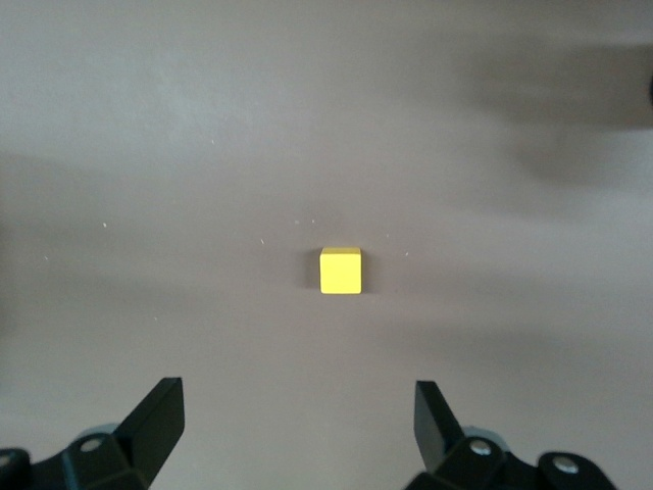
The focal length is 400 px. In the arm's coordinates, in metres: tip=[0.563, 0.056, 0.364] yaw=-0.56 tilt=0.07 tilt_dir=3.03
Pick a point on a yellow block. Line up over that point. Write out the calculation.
Yellow block: at (341, 278)
Where the gripper would land: (335, 256)
Offset right in the image ≈ 0.008 m
Offset up in the image ≈ -0.027 m
Image right, in the arm's axes = (cos(yaw), sin(yaw)) = (cos(-0.56), sin(-0.56)) = (0.847, -0.531)
Image up, in the arm's axes = (-sin(yaw), cos(yaw)) = (0.531, 0.847)
Move = offset right × image right + offset up × image up = 0.008 × (0.847, -0.531) + (-0.027) × (0.531, 0.847) = (-0.008, -0.027) m
Goal = tip + move = (0.563, 0.056) + (-0.008, -0.027) = (0.555, 0.029) m
Distance to move = √((-0.008)² + (-0.027)²) = 0.028 m
Lined up to begin with (within 0.02 m)? 0.028 ≥ 0.02, so no
